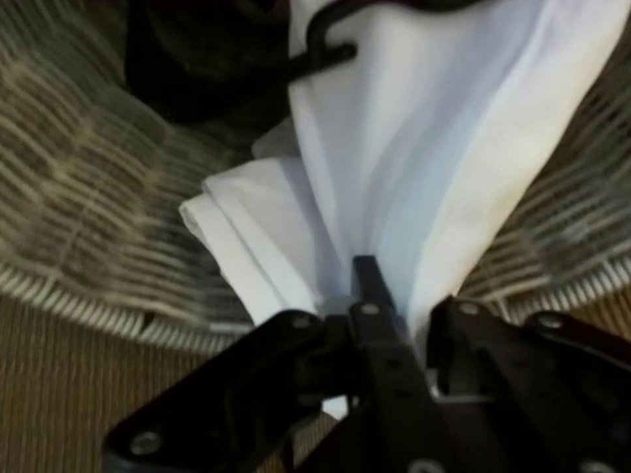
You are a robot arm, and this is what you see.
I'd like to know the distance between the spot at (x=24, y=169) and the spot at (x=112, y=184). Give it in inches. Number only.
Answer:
1.3
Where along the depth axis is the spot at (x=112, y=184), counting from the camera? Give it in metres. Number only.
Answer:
0.196
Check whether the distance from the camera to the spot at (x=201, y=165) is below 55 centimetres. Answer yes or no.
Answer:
yes
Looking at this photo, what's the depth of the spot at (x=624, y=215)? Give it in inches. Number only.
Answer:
6.4
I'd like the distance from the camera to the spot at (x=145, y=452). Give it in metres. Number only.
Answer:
0.079
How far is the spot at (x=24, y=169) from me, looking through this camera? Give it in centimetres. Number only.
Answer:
16.9
